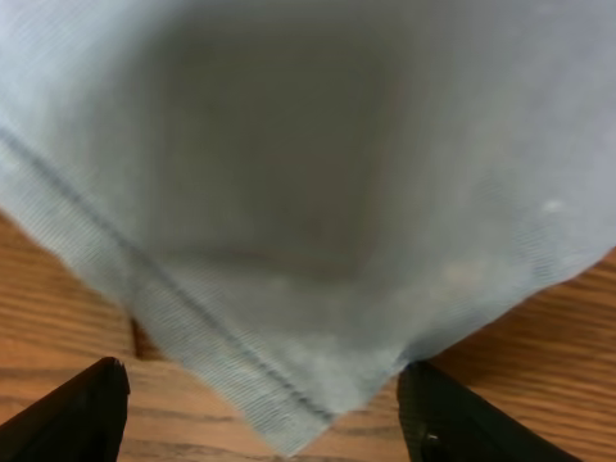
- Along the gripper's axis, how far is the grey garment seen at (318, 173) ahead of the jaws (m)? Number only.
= 0.005
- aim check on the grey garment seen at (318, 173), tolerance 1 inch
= No.
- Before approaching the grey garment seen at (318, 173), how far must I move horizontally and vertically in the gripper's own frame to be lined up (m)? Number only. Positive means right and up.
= 0.011, 0.047
